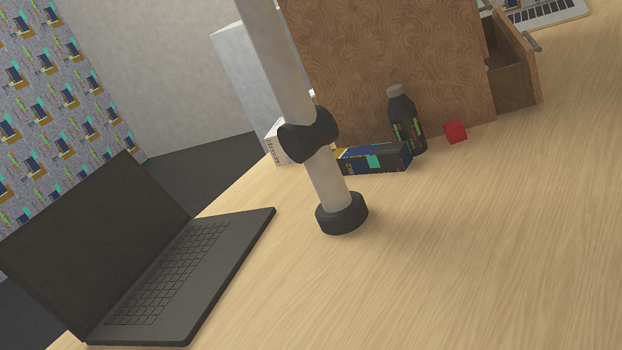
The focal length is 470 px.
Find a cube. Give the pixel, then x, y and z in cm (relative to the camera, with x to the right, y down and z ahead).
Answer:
[455, 131], at (26.4, -8.0, 85.7)

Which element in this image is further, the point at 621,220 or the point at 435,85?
the point at 435,85

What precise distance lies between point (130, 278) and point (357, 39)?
60.2cm

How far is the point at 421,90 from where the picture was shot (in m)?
0.883

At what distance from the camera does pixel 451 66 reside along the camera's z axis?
0.850 meters

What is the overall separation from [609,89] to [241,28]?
2142 mm

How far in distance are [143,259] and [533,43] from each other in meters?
0.899

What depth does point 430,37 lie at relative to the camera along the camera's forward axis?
83.3 centimetres

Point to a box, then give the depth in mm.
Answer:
(373, 158), 868 mm

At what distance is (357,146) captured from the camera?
36.43 inches

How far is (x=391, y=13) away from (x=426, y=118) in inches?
8.28

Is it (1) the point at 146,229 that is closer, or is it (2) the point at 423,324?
(2) the point at 423,324

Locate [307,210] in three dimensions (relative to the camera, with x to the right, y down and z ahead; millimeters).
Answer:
(-6, 66, 863)

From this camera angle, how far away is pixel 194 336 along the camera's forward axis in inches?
26.16

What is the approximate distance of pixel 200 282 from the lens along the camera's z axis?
765 mm

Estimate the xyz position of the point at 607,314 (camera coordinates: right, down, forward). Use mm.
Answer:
(286, 135, 452)

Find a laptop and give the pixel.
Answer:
(128, 258)

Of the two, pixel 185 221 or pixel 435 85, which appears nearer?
pixel 435 85

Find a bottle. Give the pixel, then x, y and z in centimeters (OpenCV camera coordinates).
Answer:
(405, 120), at (17.3, -9.9, 85.4)

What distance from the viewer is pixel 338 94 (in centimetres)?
91.8

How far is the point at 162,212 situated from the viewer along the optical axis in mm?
958
